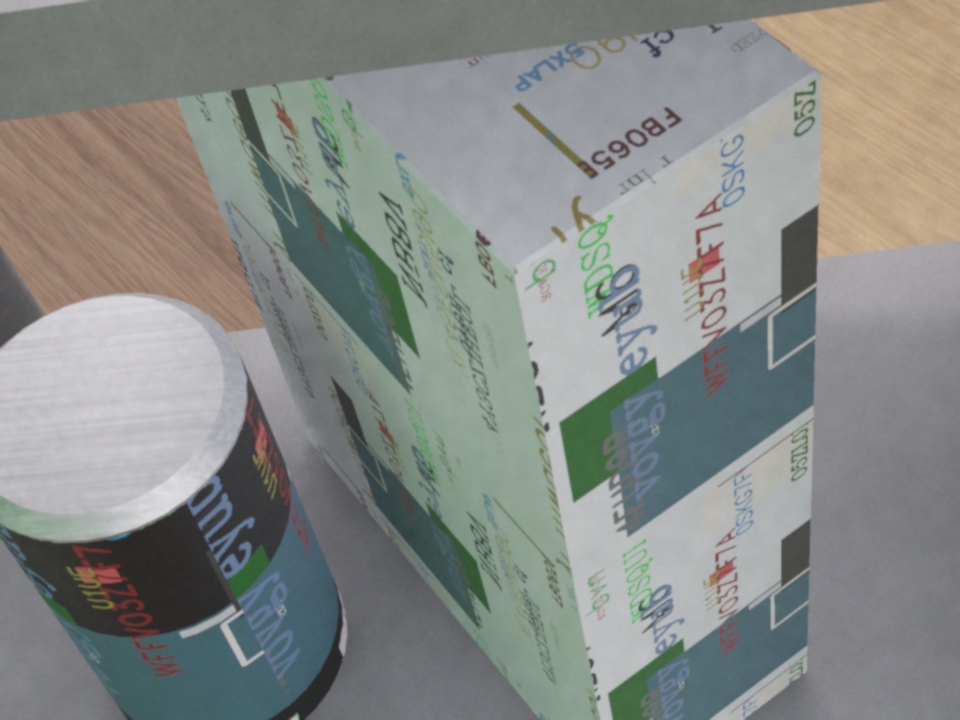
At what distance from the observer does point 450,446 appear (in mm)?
374

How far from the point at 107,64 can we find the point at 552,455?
0.129m

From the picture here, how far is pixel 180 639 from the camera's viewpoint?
414mm

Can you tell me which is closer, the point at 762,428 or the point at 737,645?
the point at 762,428

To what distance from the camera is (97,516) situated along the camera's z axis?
37.5 centimetres

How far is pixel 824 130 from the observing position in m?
2.233

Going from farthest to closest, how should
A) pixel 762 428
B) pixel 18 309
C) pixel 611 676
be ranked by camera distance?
pixel 18 309
pixel 611 676
pixel 762 428

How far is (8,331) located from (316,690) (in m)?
0.378

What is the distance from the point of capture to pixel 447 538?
433mm

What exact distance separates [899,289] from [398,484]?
175mm

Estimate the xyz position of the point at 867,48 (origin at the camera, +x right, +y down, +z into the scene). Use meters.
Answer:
(0.500, -0.402, 2.305)

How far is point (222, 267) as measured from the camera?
99.0cm

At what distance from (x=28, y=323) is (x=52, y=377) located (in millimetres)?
422

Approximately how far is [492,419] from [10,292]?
53.4 cm

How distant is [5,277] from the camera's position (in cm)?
82.7

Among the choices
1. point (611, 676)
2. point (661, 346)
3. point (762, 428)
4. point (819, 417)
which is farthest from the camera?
point (819, 417)

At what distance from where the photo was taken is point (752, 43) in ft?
0.961

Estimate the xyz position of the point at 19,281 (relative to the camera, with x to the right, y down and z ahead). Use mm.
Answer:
(-217, -37, 841)

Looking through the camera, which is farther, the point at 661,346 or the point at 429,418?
the point at 429,418

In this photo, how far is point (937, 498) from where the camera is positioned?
48.8 cm

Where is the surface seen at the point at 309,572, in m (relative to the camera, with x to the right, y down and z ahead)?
(-0.042, 0.053, 0.443)

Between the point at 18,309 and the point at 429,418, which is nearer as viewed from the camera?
the point at 429,418

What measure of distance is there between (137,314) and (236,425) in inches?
1.54
